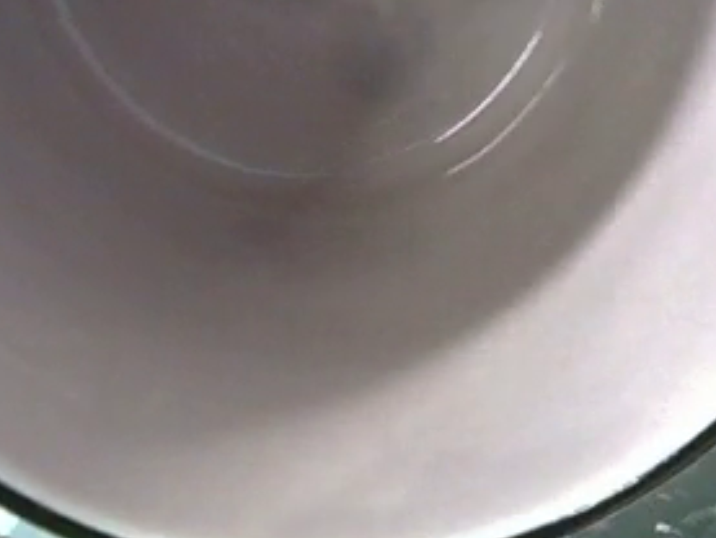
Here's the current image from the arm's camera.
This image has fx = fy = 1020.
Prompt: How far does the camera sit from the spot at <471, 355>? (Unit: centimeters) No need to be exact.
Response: 11 centimeters.

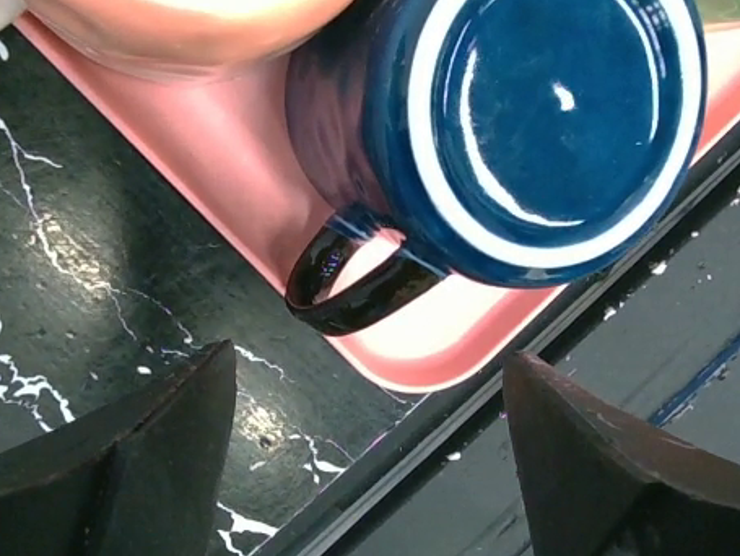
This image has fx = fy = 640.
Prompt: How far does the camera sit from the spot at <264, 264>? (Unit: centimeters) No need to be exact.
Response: 20 centimeters.

